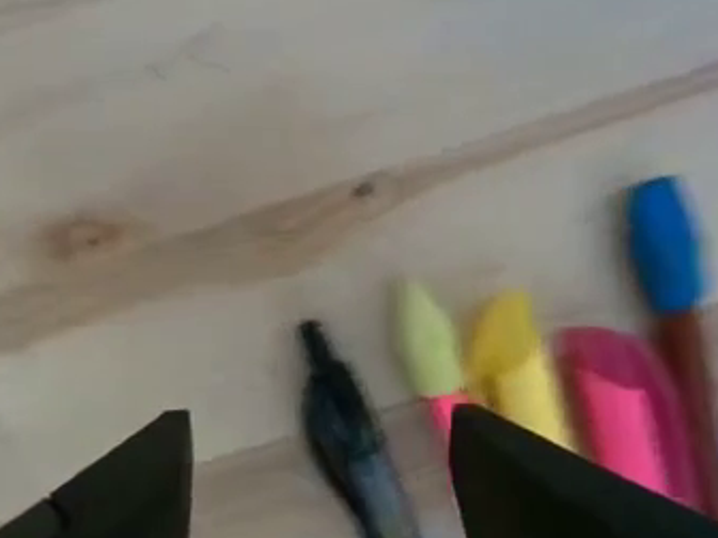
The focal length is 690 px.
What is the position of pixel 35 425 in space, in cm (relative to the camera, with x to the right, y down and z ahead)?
(-7.4, 3.6, 14.7)

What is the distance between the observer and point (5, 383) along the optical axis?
0.475 ft

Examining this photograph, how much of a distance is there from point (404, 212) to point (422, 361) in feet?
0.107

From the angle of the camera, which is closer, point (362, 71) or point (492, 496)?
point (492, 496)

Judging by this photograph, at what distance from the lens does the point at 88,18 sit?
13.7 cm

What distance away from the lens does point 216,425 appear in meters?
0.152

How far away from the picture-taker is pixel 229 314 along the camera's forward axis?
0.150 metres

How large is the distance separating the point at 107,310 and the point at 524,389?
0.093 m

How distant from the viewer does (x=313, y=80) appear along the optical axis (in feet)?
0.476

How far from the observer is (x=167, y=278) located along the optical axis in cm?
14.7

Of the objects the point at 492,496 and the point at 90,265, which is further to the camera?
the point at 90,265

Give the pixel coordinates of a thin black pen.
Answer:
(357, 477)

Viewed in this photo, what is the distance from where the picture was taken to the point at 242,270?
14.9 centimetres

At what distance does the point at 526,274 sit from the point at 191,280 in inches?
2.87

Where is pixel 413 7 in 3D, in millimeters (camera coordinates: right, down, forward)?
(10, -53, 146)

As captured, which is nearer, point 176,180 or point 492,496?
point 492,496

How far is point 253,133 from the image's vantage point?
0.476 feet

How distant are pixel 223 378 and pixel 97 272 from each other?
3.6 centimetres
